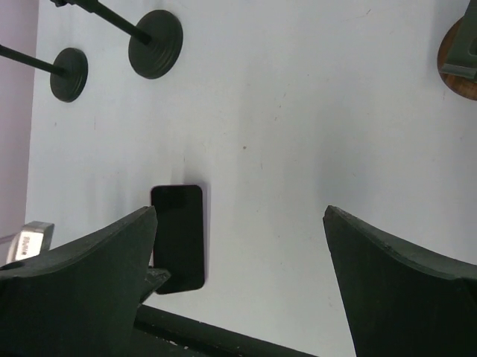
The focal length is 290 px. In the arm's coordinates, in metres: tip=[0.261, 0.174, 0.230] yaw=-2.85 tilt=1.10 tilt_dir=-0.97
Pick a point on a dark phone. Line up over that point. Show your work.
Dark phone: at (177, 252)
Spot straight below the gripper: (337, 215)
Gap right in the image ~ -0.218 m
Gap up in the image ~ -0.051 m
Image right, in the arm's axes = (cos(yaw), sin(yaw)) = (cos(-2.85), sin(-2.85)) = (-0.958, -0.287)
Image up, in the arm's axes = (-sin(yaw), cos(yaw)) = (0.287, -0.958)
Move = gap right * image right + gap up * image up = -0.218 * (-0.958, -0.287) + (-0.051) * (0.287, -0.958) = (0.194, 0.111) m
Target = tip + move = (0.261, 0.174) + (0.194, 0.111) = (0.455, 0.285) m
Length of the move = sqrt(0.194**2 + 0.111**2) = 0.224 m
Already lined up (within 0.02 m)? 0.224 >= 0.02, so no
